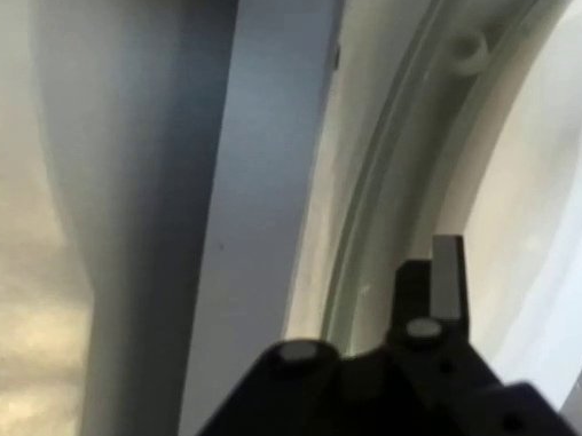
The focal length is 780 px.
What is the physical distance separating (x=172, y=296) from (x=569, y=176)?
0.151 metres

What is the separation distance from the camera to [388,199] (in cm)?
18.3

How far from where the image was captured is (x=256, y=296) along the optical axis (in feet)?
0.595

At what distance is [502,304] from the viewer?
254 millimetres

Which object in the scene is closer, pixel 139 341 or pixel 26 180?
pixel 26 180

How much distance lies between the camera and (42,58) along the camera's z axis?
0.161 meters

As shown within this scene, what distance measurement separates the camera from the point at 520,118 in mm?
222

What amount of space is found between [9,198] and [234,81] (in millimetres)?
50

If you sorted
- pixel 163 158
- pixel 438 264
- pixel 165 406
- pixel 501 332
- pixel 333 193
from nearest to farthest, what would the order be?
pixel 438 264 < pixel 333 193 < pixel 163 158 < pixel 165 406 < pixel 501 332

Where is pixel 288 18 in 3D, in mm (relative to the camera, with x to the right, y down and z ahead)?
(0, -41, 164)

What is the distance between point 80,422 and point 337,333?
66mm

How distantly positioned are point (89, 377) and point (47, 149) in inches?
2.34

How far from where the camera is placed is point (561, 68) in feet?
0.768

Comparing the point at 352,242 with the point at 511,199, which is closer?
the point at 352,242

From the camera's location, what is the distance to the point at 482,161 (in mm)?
195

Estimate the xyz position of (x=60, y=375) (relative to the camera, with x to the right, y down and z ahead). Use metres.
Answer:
(-0.050, 0.035, 0.191)

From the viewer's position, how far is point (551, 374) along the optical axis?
11.40 inches

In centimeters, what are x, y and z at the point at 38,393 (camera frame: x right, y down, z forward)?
(-5.4, 3.8, 18.8)

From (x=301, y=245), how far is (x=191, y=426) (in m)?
0.060

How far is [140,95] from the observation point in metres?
0.181

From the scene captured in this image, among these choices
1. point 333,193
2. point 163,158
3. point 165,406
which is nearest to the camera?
point 333,193

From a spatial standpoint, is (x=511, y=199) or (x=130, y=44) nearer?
(x=130, y=44)

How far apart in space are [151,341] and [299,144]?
2.89 inches
